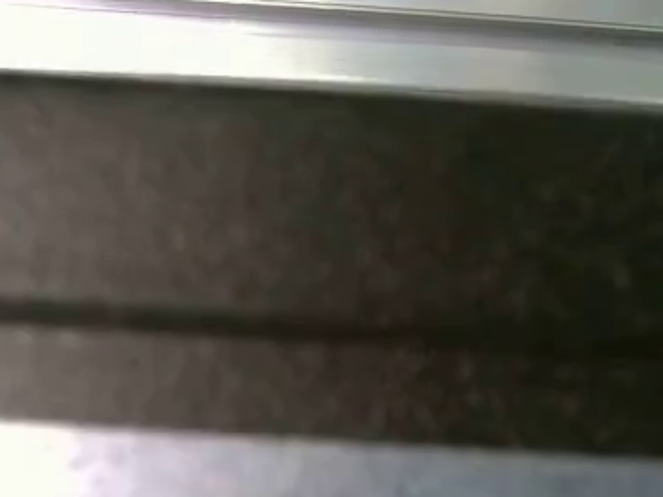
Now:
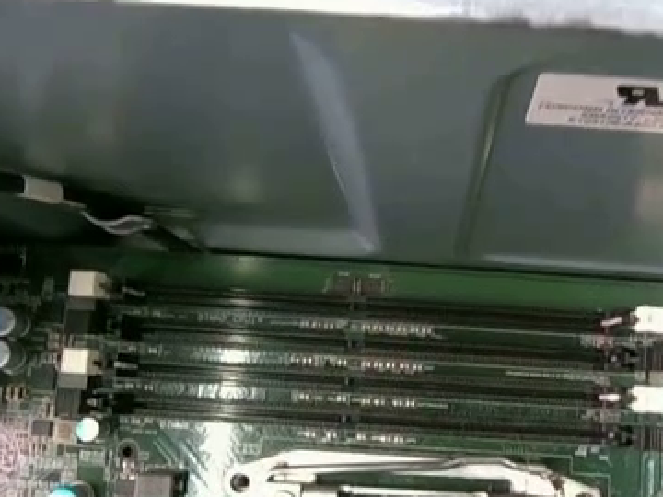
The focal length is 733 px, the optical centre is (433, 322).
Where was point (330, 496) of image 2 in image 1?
out of view
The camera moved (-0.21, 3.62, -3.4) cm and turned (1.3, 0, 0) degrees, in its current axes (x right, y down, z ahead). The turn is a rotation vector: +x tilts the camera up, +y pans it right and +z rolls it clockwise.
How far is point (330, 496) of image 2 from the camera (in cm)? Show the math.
In image 1: out of view, so can't triangulate
Depth by eye: about 19.3 cm
